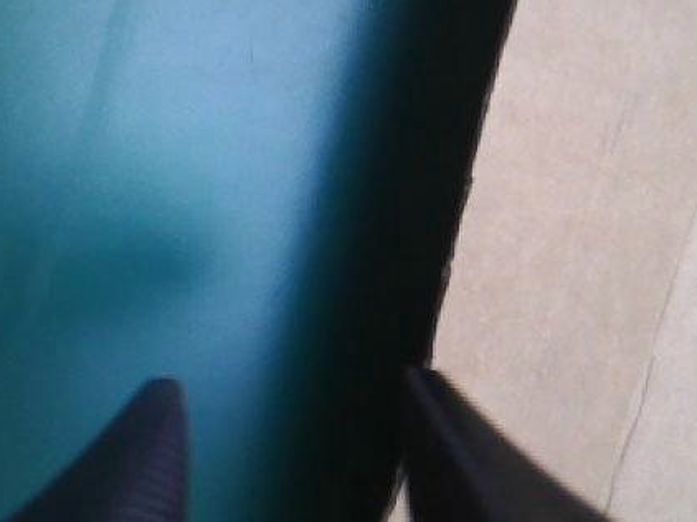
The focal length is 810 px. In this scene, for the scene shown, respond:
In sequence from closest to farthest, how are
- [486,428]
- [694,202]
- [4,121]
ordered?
[486,428], [4,121], [694,202]

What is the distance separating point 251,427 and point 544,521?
0.118 m

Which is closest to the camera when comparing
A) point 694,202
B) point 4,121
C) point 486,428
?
point 486,428

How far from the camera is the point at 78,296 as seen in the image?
0.167 metres

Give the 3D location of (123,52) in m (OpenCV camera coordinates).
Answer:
(-0.045, -0.042, 0.159)

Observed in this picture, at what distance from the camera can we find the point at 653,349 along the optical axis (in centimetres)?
24.2

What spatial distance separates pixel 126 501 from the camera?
85mm

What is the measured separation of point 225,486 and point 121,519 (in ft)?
0.369

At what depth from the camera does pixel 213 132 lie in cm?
17.2

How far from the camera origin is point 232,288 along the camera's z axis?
0.594 ft

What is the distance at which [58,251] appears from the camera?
0.164m

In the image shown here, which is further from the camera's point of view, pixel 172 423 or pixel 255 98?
pixel 255 98

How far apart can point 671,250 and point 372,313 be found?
0.283ft

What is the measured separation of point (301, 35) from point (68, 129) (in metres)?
0.054

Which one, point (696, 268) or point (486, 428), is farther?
point (696, 268)

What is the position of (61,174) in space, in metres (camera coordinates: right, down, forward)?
(-0.057, -0.017, 0.160)

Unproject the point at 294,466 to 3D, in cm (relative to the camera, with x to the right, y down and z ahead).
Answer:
(-1.3, 4.9, 19.8)

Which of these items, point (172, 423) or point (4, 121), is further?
point (4, 121)

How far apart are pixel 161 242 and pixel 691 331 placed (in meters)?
0.162

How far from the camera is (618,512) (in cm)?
25.3

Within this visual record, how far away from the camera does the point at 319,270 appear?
18.9 cm

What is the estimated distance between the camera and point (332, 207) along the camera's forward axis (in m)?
0.187

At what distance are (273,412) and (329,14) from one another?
3.62 inches
